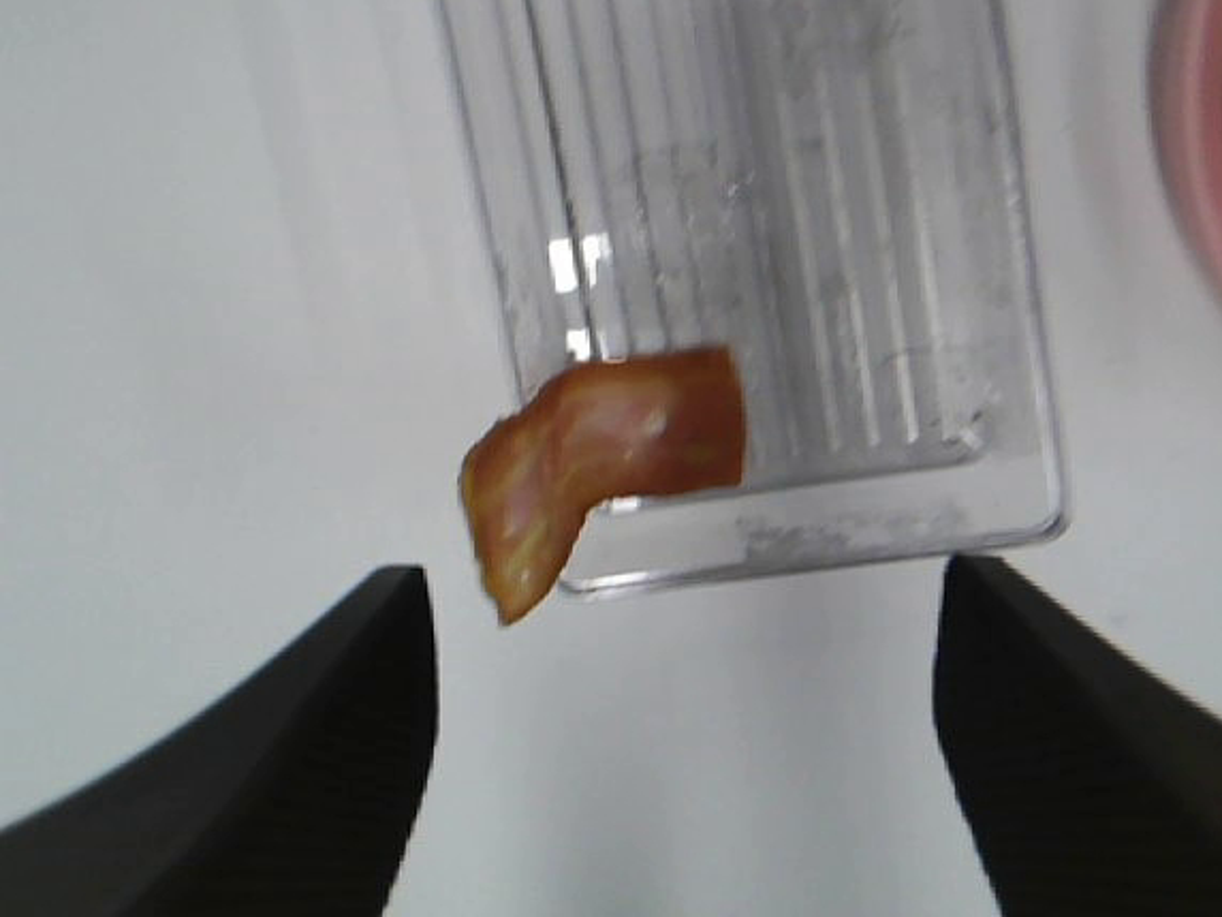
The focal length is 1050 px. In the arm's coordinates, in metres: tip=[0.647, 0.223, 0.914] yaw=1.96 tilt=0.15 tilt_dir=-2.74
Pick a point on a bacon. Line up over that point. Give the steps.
Bacon: at (652, 424)
Spot straight below the gripper: (668, 331)
Gap right in the image: about -0.004 m
Gap up in the image: about -0.026 m
Image right, in the arm's axes = (cos(yaw), sin(yaw)) = (cos(1.96), sin(1.96)) = (-0.379, 0.925)
Image up, in the arm's axes = (-sin(yaw), cos(yaw)) = (-0.925, -0.379)
Move = gap right * image right + gap up * image up = -0.004 * (-0.379, 0.925) + (-0.026) * (-0.925, -0.379) = (0.026, 0.006) m
Goal = tip + move = (0.647, 0.223) + (0.026, 0.006) = (0.673, 0.229) m
Length of the move = sqrt(0.026^2 + 0.006^2) = 0.027 m
Lined up before moving (within 0.02 m)? 0.027 >= 0.02, so no
